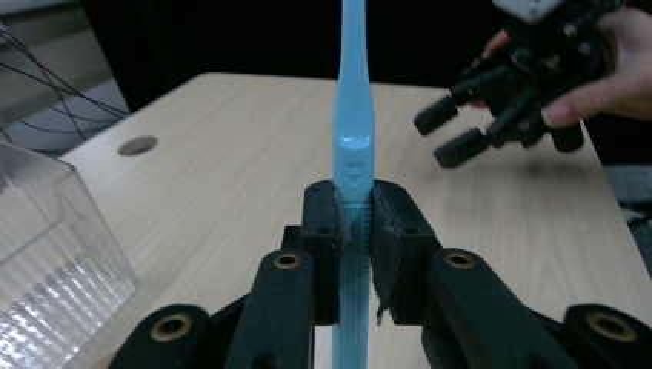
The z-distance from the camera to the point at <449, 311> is 60 mm.
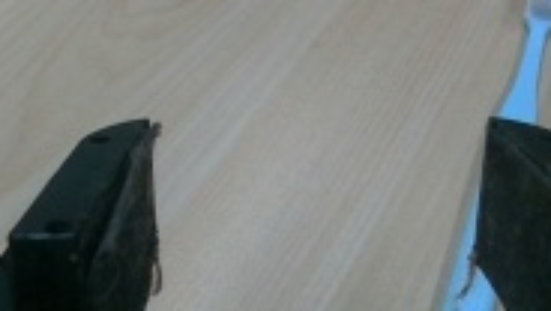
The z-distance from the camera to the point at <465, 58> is 234 mm.
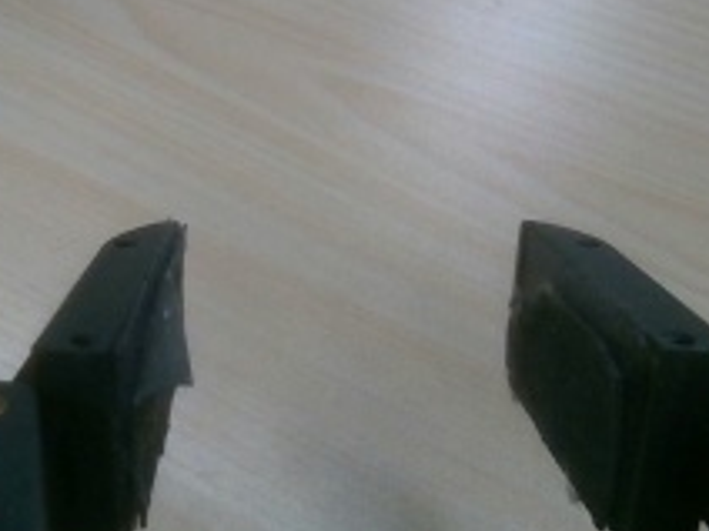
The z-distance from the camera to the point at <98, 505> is 72 mm.
